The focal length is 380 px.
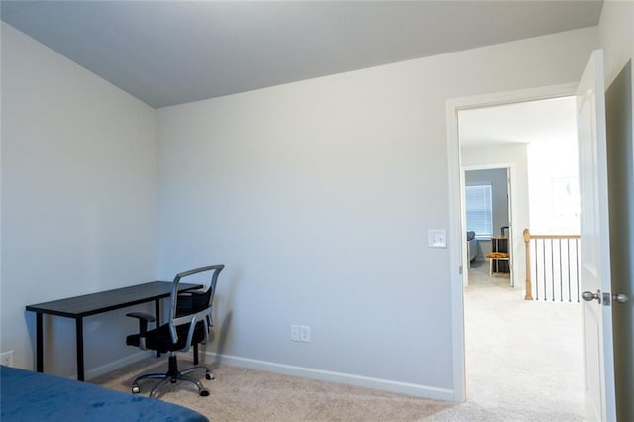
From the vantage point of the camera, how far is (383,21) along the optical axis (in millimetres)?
2221

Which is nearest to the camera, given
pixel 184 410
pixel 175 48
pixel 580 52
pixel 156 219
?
pixel 184 410

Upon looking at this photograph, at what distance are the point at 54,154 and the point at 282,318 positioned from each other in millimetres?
2106

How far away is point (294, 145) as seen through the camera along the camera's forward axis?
3014 mm

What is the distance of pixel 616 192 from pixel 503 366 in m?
1.79

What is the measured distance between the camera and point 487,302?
5207mm

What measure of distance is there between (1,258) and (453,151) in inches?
119

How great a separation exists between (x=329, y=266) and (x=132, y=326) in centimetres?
192

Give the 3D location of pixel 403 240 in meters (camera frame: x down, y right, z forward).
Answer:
(0.20, 0.60, 2.63)

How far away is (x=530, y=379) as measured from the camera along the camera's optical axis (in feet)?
9.19

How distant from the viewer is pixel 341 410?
7.90 feet

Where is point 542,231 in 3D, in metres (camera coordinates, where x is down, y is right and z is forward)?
(0.36, 4.03, 6.77)

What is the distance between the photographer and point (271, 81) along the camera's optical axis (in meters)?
3.01

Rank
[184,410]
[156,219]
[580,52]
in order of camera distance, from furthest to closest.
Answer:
1. [156,219]
2. [580,52]
3. [184,410]

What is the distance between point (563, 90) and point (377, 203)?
1.31 meters

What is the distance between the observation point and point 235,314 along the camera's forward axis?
324 cm

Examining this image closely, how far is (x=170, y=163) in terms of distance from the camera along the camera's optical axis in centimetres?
358

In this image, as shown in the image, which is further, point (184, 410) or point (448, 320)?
point (448, 320)

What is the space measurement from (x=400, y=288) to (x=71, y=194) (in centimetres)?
255

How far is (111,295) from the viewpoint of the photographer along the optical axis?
2.94 metres

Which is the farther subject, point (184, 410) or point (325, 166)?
point (325, 166)

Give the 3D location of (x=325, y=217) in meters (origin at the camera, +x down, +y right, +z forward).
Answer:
(0.05, 0.06, 2.89)

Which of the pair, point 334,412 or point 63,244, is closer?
point 334,412
